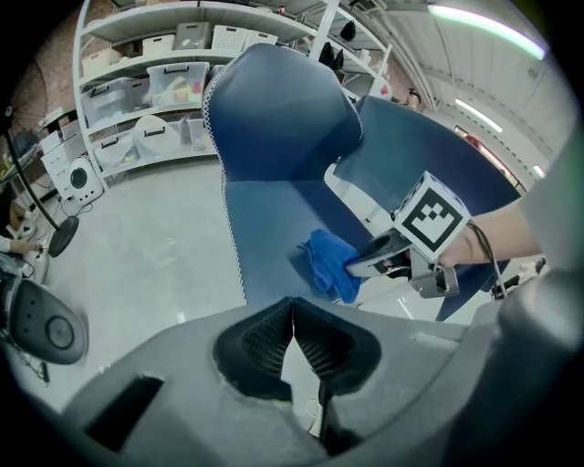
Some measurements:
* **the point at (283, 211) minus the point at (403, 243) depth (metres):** 0.216
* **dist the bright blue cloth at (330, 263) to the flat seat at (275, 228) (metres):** 0.147
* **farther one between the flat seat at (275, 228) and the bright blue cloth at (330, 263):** flat seat
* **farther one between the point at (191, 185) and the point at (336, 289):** point at (191, 185)
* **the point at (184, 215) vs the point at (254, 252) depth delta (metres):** 0.499
